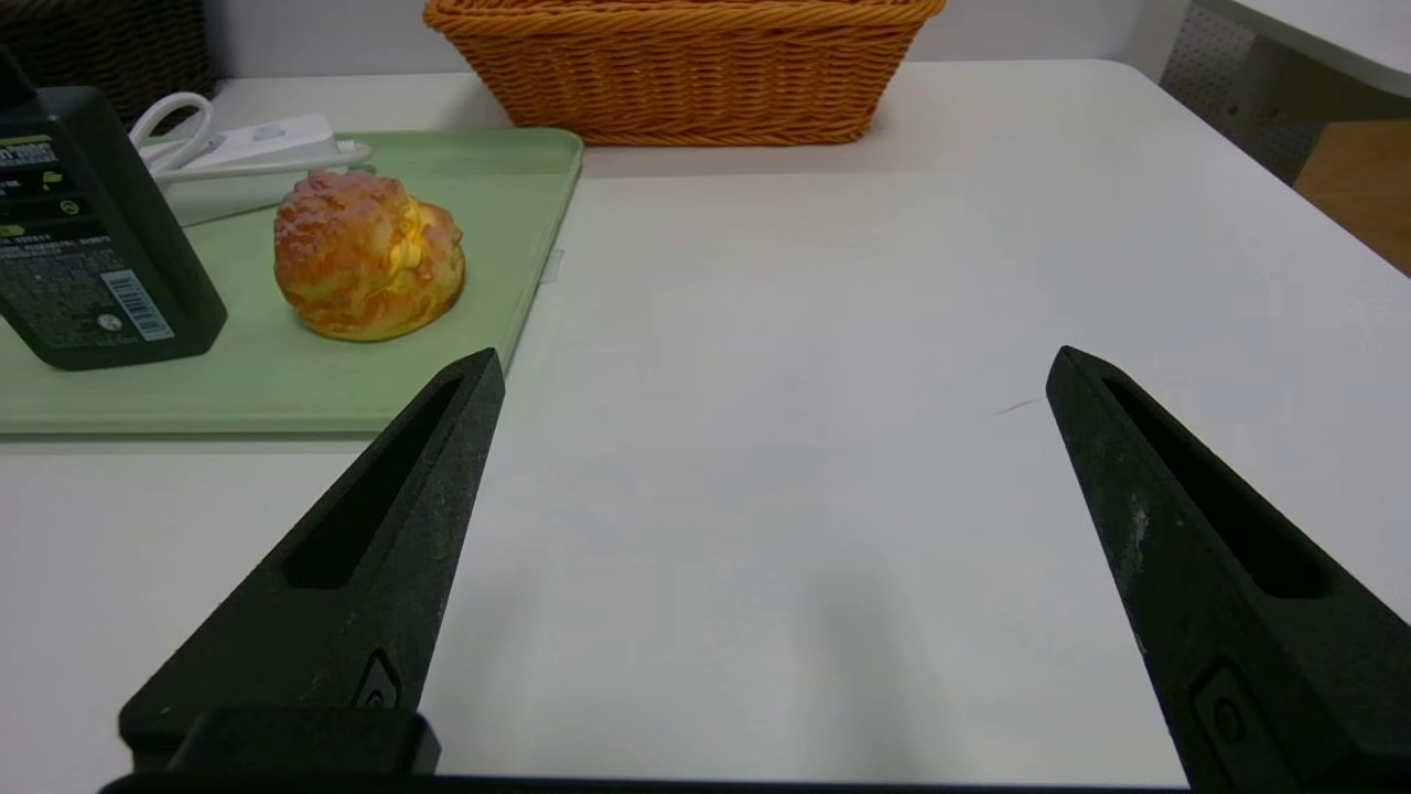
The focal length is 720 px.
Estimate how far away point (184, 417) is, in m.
0.271
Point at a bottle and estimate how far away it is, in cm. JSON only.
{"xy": [110, 301], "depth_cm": 27.8}
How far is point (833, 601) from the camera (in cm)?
20.9
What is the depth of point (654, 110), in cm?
42.9
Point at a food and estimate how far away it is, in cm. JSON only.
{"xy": [369, 260], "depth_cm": 28.3}
